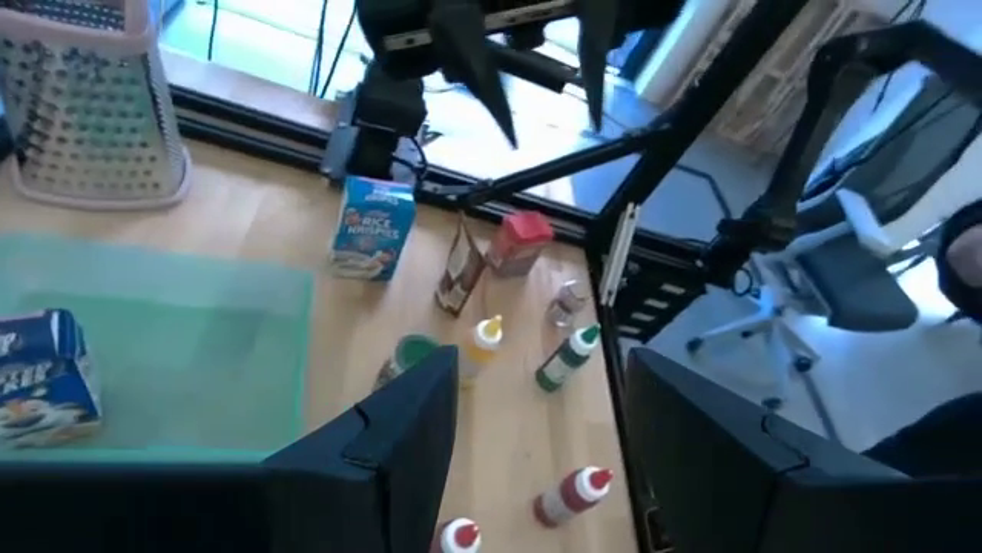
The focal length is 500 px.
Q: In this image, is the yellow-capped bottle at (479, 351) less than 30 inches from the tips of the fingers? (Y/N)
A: Y
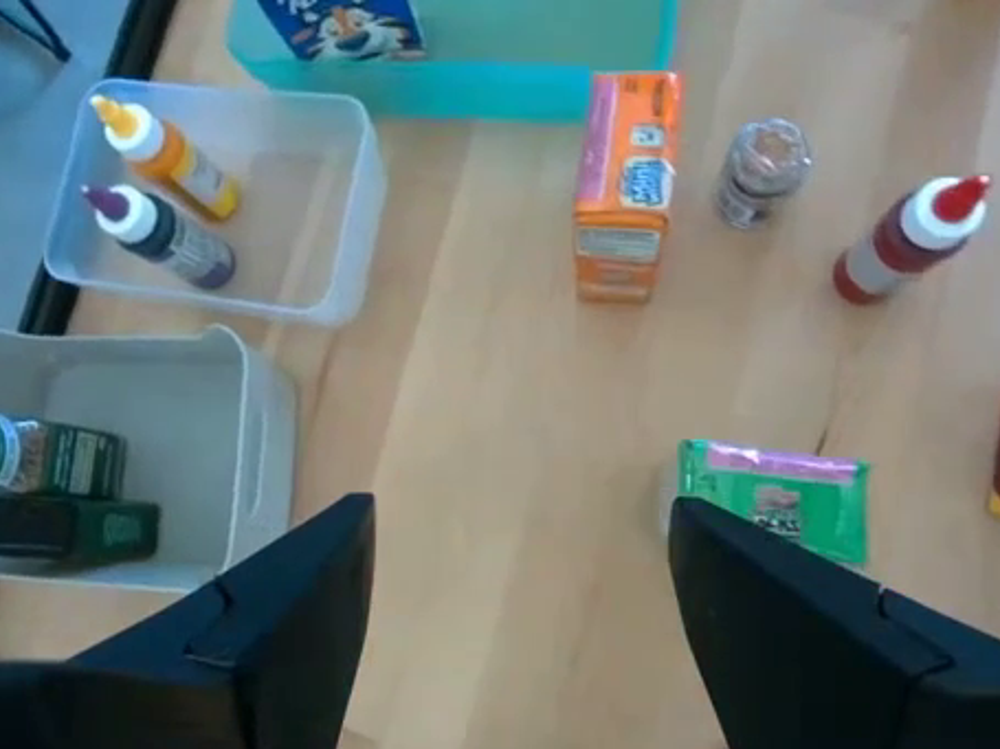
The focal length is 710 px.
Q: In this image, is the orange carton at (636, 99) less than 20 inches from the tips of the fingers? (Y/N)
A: Y
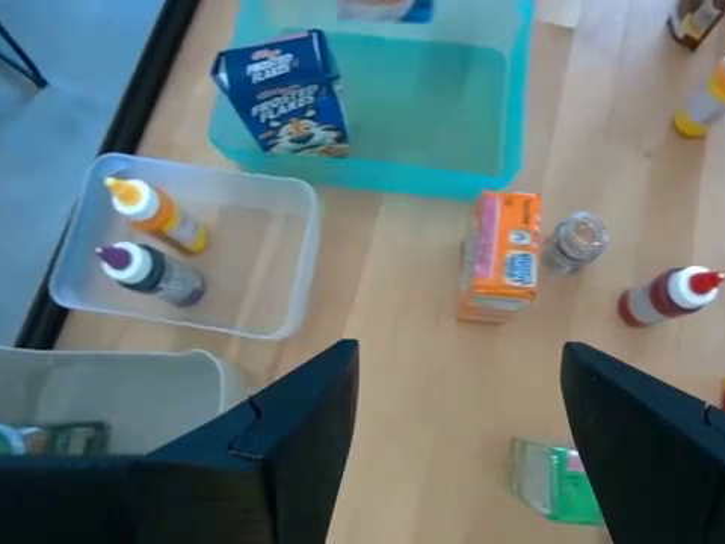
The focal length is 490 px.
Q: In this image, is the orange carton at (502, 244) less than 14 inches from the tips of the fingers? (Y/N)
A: Y
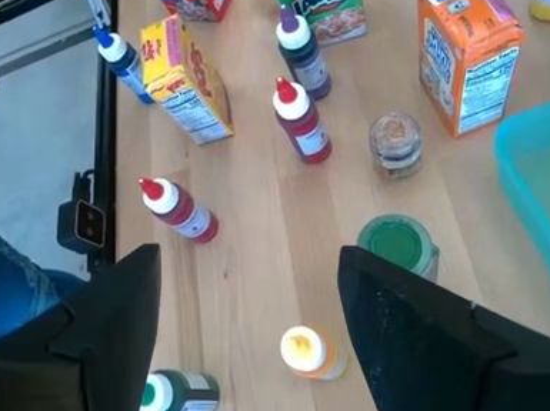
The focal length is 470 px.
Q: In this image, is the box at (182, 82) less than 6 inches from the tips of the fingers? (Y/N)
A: N
